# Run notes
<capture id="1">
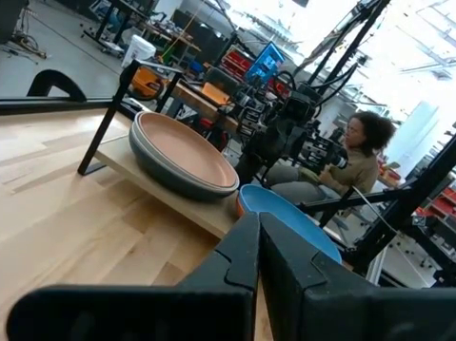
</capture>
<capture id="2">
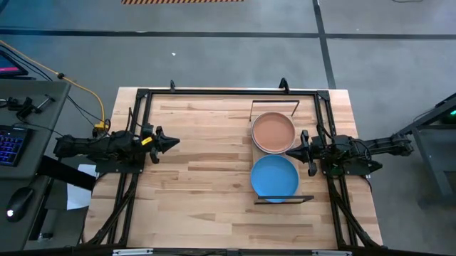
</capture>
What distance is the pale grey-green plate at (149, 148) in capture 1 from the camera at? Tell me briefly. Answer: Roughly 43.1 cm from the viewpoint.
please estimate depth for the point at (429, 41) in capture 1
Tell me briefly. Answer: I'd say 401.3 cm.
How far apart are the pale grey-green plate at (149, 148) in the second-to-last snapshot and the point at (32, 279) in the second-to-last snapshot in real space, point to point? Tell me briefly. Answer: The distance is about 21.5 cm.
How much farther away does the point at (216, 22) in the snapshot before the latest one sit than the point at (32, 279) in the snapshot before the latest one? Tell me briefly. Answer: Approximately 445.7 cm.
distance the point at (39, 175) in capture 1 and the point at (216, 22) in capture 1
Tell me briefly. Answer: The distance is about 489.6 cm.
